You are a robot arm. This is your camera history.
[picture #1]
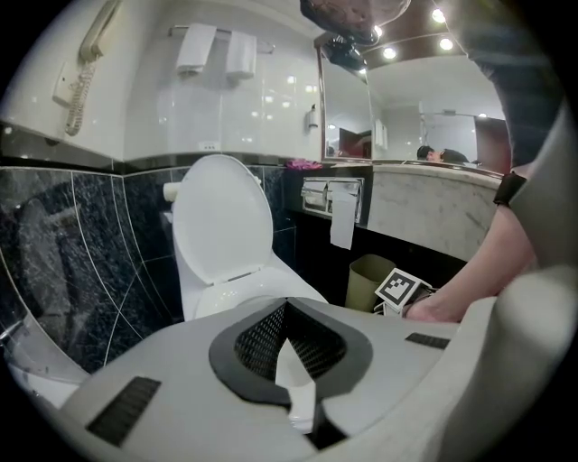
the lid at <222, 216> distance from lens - 46 cm
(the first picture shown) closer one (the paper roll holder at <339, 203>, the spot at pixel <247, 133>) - the paper roll holder at <339, 203>
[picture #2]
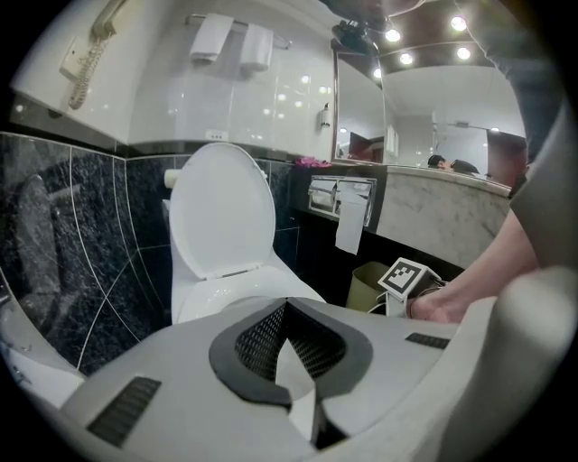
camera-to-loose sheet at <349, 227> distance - 48 cm
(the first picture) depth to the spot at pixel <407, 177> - 31 cm
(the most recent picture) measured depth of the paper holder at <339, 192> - 51 cm
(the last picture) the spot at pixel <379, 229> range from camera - 40 cm
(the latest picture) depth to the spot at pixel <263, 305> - 9 cm
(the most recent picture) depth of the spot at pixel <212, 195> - 40 cm
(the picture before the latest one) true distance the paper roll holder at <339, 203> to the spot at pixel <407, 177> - 25 cm
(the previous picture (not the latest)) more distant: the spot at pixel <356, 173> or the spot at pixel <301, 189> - the spot at pixel <301, 189>
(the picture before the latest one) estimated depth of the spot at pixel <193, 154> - 50 cm
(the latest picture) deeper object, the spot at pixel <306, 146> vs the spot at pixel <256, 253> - the spot at pixel <306, 146>
